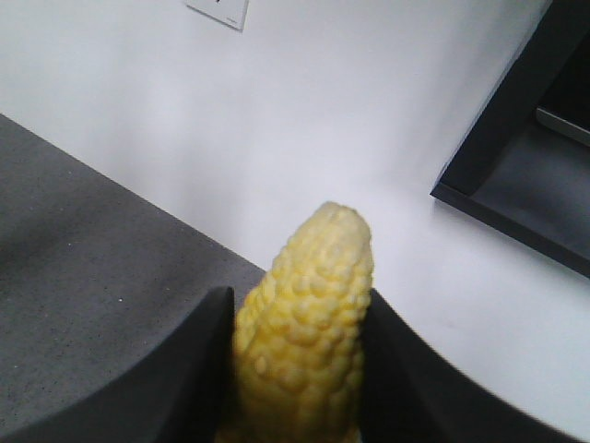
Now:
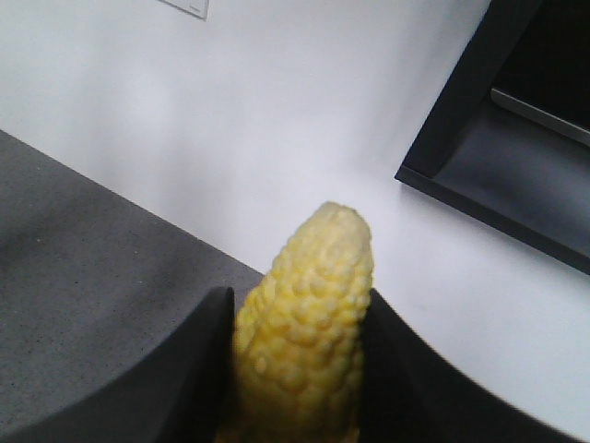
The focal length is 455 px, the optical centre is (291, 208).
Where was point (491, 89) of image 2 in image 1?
[537, 109]
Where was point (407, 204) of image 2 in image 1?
[439, 220]
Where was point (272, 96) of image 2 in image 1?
[306, 108]
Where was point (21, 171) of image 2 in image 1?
[53, 174]
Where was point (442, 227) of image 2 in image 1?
[475, 245]
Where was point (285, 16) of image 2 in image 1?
[323, 29]
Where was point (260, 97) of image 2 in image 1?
[293, 108]
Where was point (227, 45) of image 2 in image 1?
[263, 57]
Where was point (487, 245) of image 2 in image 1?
[522, 265]
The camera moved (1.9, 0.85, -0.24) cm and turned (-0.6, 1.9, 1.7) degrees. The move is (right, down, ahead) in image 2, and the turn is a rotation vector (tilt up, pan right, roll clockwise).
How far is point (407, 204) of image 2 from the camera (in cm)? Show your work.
Match in image 1: (439, 220)
Lens distortion: small
With the camera's turn undone = (439, 220) rotated by (0.6, -1.9, -1.7) degrees = (423, 211)
Parallax in x = 423 - 407 = 16 px
Pixels from centre = 423 - 291 = 132 px
Depth = (focal length * move right - pixels from centre * move ahead) / parallax = (455 * 1.9 - 132 * (-0.24)) / 16 = (864.5 - (-31.68)) / 16 = 896.18 / 16 = 56.0 cm
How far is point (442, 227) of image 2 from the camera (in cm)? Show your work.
Match in image 1: (475, 245)
Lens distortion: small
With the camera's turn undone = (475, 245) rotated by (0.6, -1.9, -1.7) degrees = (458, 235)
Parallax in x = 458 - 442 = 16 px
Pixels from centre = 458 - 291 = 167 px
Depth = (focal length * move right - pixels from centre * move ahead) / parallax = (455 * 1.9 - 167 * (-0.24)) / 16 = (864.5 - (-40.08)) / 16 = 904.58 / 16 = 56.5 cm
